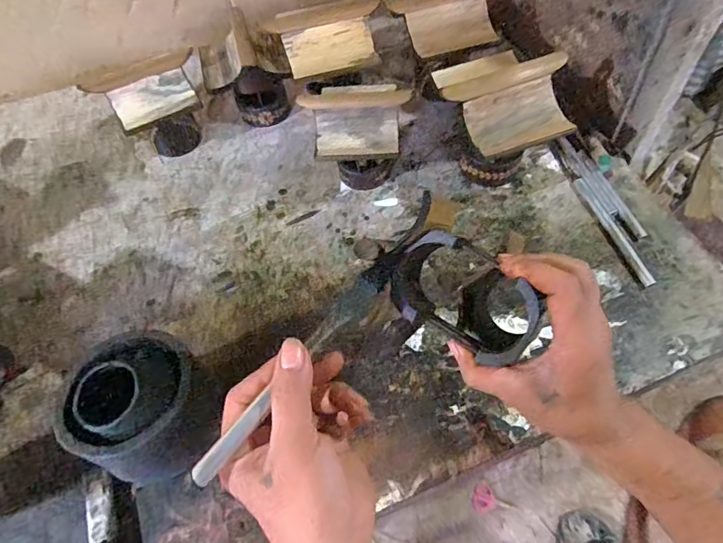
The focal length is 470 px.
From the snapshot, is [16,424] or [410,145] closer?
[16,424]

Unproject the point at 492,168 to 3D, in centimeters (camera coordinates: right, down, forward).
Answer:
(16.9, -13.3, 59.0)

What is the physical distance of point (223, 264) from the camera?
581mm

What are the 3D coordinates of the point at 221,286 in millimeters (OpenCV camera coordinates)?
(-159, 16, 567)

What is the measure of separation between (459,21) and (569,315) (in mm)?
463

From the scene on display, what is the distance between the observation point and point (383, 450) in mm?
451

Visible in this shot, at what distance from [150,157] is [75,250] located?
0.159 m

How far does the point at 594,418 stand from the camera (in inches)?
12.05

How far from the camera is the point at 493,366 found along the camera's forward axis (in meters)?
0.323

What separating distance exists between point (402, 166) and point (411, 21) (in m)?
0.185

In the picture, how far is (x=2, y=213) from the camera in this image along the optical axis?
25.57 inches

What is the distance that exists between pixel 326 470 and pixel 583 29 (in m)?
0.594

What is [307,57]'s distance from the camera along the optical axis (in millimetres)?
592

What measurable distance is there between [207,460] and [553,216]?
1.491 feet

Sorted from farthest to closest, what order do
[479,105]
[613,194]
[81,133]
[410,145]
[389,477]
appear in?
1. [81,133]
2. [410,145]
3. [613,194]
4. [479,105]
5. [389,477]

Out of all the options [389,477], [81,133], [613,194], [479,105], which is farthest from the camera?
[81,133]

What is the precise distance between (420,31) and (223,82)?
26.1 cm

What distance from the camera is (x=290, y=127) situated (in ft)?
2.263

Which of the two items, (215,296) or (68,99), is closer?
(215,296)

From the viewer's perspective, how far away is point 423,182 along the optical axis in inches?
24.08

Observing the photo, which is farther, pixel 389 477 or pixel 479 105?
pixel 479 105

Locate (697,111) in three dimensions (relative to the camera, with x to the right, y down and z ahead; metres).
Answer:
(0.685, -0.325, 0.892)

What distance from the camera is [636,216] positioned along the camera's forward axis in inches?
21.21
